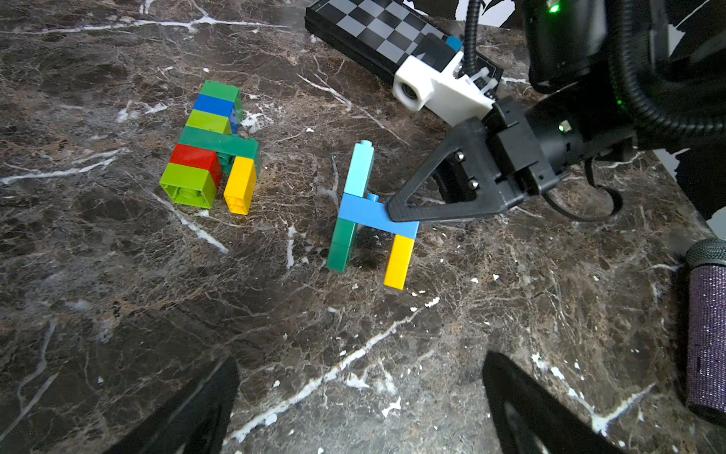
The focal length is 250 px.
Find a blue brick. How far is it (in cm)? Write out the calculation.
Pixel: (364, 212)
Opposite edges: (340, 205), (418, 227)
Apparent span = sqrt((418 - 340)**2 + (227 - 205)**2) = 81 px
Physical span ~ 6.3 cm
Depth = focal length * physical span / apparent span = 250 * 6.3 / 81 = 19.4 cm
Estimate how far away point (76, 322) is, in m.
0.179
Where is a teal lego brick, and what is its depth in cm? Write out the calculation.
Pixel: (361, 161)
Opposite edges: (353, 195), (367, 140)
Apparent span = sqrt((367 - 353)**2 + (195 - 140)**2) = 57 px
Physical span ~ 4.3 cm
Depth = focal length * physical span / apparent span = 250 * 4.3 / 57 = 18.9 cm
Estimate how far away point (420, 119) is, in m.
0.355
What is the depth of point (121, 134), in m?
0.241
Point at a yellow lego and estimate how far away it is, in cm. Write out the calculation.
Pixel: (243, 175)
Opposite edges: (233, 213), (247, 158)
Apparent span = sqrt((247 - 233)**2 + (213 - 158)**2) = 57 px
Physical span ~ 4.9 cm
Depth = focal length * physical span / apparent span = 250 * 4.9 / 57 = 21.5 cm
